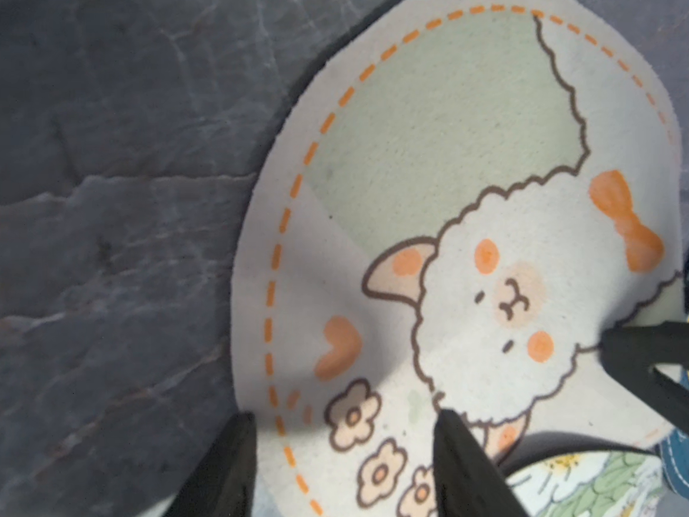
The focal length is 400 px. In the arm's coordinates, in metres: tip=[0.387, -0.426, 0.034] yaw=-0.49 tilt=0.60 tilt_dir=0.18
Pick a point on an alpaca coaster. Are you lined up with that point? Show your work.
Alpaca coaster: pixel (462, 221)
Where the gripper would land, going straight down: (316, 413)
Error right in the picture ≈ 0.045 m
Error up in the picture ≈ 0.045 m
Picture right, in the arm's axes = (cos(yaw), sin(yaw)) = (cos(-0.49), sin(-0.49)) = (0.882, -0.471)
Picture up, in the arm's axes = (-sin(yaw), cos(yaw)) = (0.471, 0.882)
Move = error right · picture right + error up · picture up = 0.045 · (0.882, -0.471) + 0.045 · (0.471, 0.882) = (0.061, 0.018) m
Target = tip + move = (0.387, -0.426) + (0.061, 0.018) = (0.448, -0.408) m
Length of the move = √(0.061² + 0.018²) = 0.064 m
Lined up (within 0.02 m)? 0.064 ≥ 0.02, so no
